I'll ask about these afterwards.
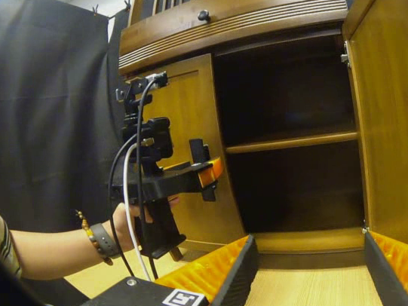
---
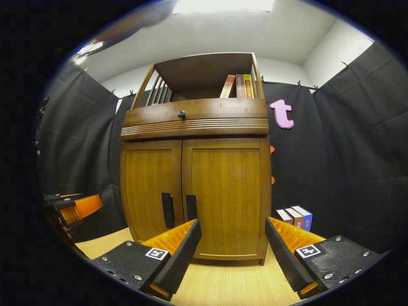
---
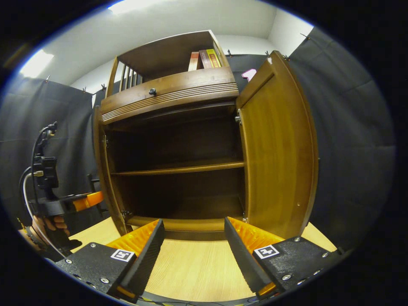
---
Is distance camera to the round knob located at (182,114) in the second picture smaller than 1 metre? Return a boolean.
true

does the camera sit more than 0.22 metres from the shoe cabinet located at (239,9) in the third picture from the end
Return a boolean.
true

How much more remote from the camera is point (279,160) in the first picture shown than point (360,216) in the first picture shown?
0.318 metres

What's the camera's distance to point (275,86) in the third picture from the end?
0.798 metres

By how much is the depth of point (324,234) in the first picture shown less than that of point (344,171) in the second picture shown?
0.087 metres

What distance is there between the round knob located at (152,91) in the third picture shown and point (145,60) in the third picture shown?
0.581 metres

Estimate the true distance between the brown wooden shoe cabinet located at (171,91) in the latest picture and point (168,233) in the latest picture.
0.722 metres

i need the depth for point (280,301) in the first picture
0.434 metres

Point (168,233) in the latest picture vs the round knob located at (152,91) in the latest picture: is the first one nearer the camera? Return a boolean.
false

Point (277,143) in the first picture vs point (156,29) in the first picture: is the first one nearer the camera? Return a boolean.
true

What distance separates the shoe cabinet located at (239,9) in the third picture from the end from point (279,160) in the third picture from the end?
0.610 metres

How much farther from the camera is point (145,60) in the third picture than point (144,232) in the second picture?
0.224 metres

